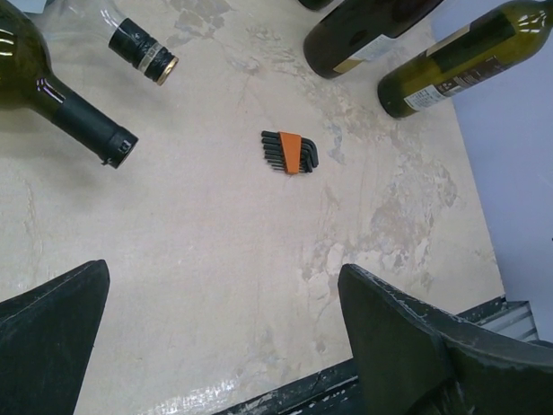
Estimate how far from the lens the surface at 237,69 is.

45.0 centimetres.

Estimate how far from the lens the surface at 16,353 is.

8.3 centimetres.

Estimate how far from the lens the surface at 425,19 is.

77.5 centimetres.

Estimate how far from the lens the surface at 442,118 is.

72.4 centimetres.

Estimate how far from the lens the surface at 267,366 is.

38.6 centimetres.

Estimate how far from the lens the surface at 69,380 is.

10.9 centimetres.

